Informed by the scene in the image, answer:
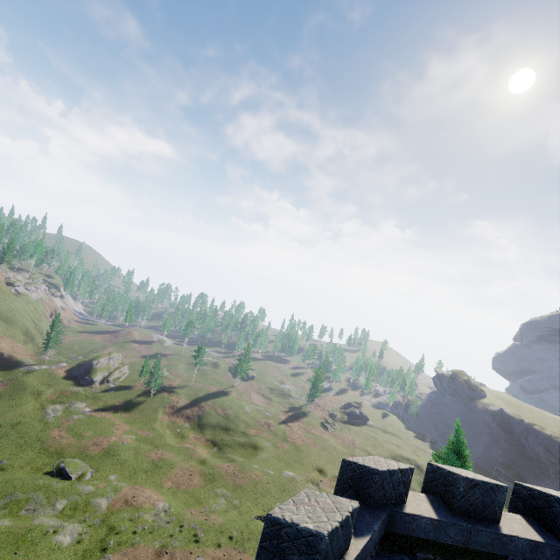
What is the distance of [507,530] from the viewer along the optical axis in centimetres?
740

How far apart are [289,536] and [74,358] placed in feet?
304

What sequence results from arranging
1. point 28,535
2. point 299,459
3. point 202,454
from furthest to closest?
point 299,459 → point 202,454 → point 28,535

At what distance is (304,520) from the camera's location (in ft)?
16.7

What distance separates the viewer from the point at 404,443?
258 feet

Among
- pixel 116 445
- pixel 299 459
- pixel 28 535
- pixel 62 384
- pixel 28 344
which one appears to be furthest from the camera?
pixel 28 344

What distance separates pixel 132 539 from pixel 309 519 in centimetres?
3590

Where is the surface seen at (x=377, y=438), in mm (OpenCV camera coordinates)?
(26851, 43709, 77062)

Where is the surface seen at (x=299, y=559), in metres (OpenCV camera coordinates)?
(0.34, 4.82, 4.83)

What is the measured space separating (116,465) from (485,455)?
9171cm

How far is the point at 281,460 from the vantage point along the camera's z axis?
5634 cm

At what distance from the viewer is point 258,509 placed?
41125 millimetres

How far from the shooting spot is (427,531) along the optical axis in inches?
280

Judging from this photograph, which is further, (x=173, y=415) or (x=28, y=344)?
(x=28, y=344)

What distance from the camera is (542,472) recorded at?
6825 cm

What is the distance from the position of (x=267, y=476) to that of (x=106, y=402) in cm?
3862

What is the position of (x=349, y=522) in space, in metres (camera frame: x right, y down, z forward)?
(1.33, 4.64, 5.35)

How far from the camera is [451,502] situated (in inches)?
302

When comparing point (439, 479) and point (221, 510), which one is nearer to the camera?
point (439, 479)

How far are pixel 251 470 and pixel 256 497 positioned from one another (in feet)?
20.5

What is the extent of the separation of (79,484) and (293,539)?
45995 mm

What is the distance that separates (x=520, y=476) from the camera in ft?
230

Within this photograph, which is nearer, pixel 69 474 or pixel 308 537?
pixel 308 537
